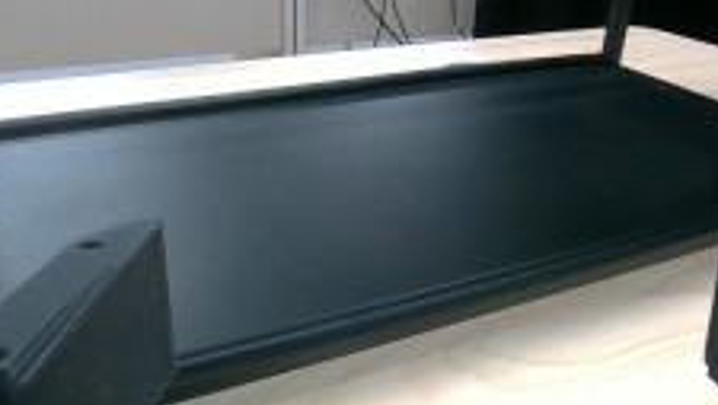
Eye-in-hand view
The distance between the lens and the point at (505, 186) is 25.3 centimeters.
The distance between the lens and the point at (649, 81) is 38.2 centimeters.
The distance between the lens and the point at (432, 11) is 167.1 centimeters.
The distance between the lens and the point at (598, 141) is 29.5 centimeters.
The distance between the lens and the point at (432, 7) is 166.6 centimeters.
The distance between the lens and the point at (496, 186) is 25.3 centimeters.
